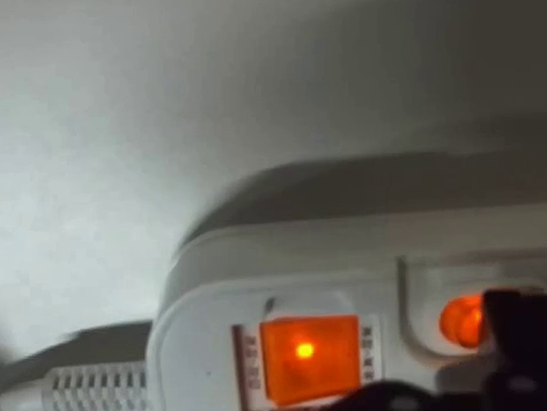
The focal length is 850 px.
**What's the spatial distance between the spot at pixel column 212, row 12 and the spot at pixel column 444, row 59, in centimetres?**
5.5

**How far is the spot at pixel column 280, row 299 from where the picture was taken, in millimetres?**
181

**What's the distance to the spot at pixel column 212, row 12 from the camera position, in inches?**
7.9

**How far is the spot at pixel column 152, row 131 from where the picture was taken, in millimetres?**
209

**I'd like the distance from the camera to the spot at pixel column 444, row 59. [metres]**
0.203

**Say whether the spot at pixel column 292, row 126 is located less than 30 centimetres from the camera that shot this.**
Yes.

